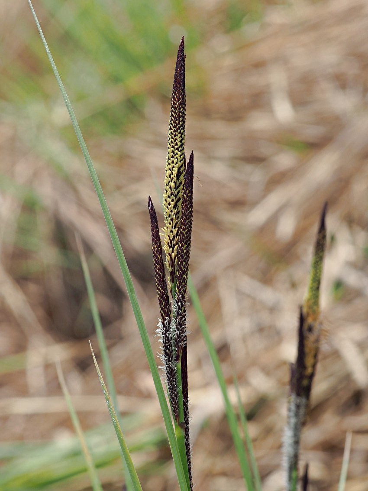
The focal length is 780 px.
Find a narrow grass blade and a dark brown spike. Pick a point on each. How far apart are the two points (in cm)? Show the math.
Narrow grass blade: at (97, 322), depth ≈ 16.4 cm
Dark brown spike: at (184, 259), depth ≈ 10.9 cm
Gap across the image ≈ 2.3 cm
Depth gap = 16.4 - 10.9 = 5.5 cm
Straight-line distance = √(gap across the image² + depth gap²) = √(2.3² + 5.5²) = 6.0 cm
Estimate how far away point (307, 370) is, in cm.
14.3
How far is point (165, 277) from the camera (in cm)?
11.4
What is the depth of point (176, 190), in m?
0.108
